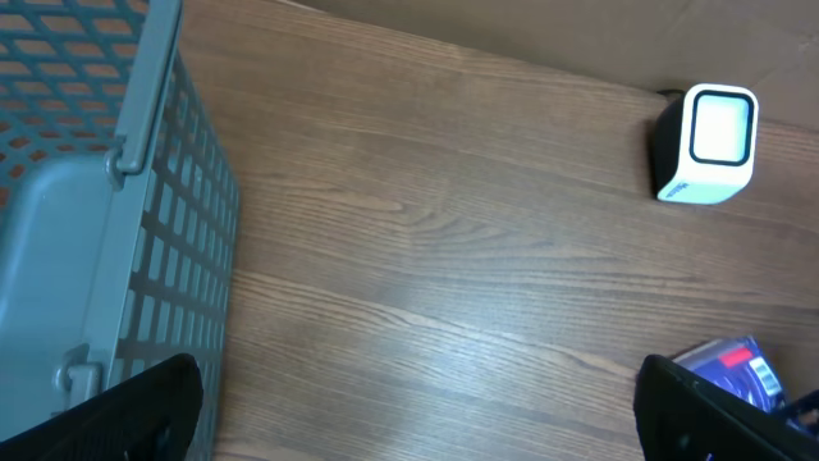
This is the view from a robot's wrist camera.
(1) So how far away from us is the grey basket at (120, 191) in this picture?
1. 42.3 cm
2. 20.9 cm
Solution: 2. 20.9 cm
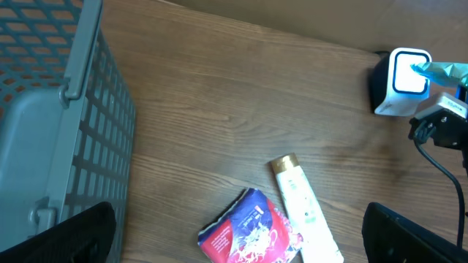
(2) So how far away from us is the grey basket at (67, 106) in this picture?
1. 32.7 cm
2. 20.7 cm
Solution: 2. 20.7 cm
